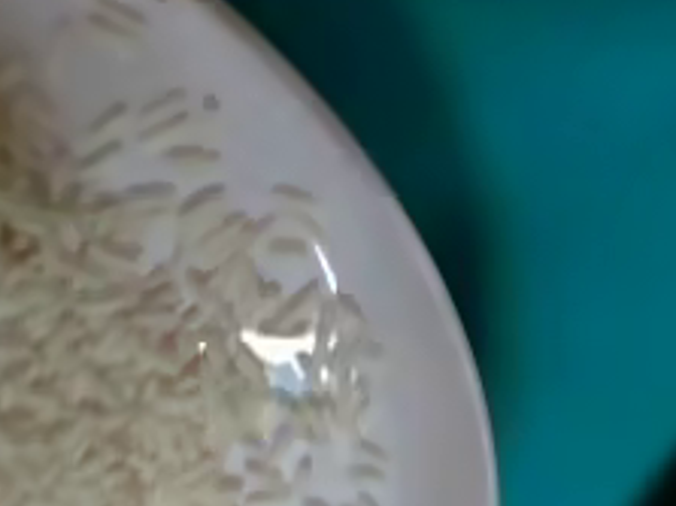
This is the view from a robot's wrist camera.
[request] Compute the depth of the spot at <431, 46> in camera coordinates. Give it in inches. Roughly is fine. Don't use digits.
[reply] Five inches.
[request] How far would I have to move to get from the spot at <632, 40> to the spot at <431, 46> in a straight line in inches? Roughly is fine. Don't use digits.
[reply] One inch.
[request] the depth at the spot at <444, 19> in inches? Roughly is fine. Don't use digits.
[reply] Five inches.
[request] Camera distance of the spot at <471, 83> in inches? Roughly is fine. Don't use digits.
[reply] Five inches.
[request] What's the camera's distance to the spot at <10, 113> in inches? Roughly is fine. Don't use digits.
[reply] Four inches.
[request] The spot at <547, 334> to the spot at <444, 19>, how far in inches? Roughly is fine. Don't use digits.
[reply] Two inches.
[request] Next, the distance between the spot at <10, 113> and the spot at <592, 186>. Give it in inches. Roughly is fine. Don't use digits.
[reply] Three inches.
